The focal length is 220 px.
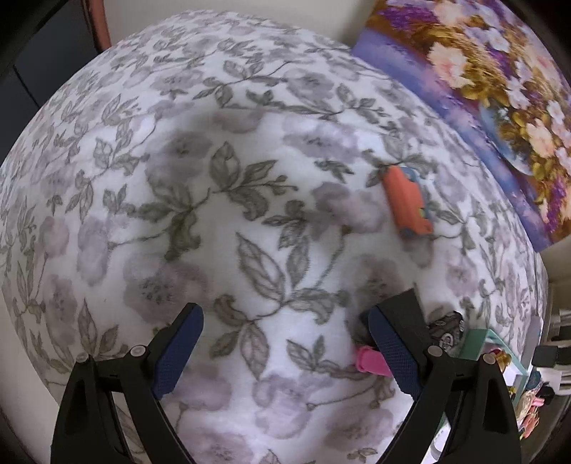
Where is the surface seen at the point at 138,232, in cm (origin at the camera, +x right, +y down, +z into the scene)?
(-12.0, -1.1, 15.1)

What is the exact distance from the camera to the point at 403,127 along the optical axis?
0.23m

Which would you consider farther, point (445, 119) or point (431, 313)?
point (445, 119)

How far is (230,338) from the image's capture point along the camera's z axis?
14.5cm

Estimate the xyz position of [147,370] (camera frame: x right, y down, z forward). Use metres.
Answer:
(-0.051, 0.047, 0.060)

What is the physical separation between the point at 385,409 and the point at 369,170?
0.23m

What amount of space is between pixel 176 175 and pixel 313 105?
0.544 ft

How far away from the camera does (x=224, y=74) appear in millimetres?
207

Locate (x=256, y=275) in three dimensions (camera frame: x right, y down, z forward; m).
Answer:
(-0.021, 0.022, 0.159)

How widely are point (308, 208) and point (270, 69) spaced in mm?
209

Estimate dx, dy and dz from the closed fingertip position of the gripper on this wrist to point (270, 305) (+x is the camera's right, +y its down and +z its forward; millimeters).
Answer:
(-10, 9, 25)

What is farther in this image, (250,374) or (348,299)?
(348,299)

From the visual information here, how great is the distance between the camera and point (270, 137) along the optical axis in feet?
0.62

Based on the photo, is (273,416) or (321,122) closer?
(273,416)

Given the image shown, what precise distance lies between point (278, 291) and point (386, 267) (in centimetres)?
9.6

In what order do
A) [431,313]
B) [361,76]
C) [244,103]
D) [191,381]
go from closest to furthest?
[191,381]
[431,313]
[244,103]
[361,76]

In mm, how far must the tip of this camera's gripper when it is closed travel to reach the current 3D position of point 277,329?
35

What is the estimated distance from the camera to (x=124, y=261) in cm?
14.4

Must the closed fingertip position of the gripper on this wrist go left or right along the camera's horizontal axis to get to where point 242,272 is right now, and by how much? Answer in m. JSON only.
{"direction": "left", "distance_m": 0.031}

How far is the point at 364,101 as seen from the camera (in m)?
0.23

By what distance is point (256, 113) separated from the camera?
0.18 meters

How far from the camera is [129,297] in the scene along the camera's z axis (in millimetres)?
139

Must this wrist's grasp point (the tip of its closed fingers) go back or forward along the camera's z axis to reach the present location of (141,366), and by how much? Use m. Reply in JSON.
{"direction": "back", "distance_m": 0.072}

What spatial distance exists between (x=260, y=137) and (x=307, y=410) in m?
0.24

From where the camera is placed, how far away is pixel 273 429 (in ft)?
0.43

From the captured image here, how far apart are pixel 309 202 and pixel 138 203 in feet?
0.49

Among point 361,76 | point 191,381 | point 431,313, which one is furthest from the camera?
point 361,76
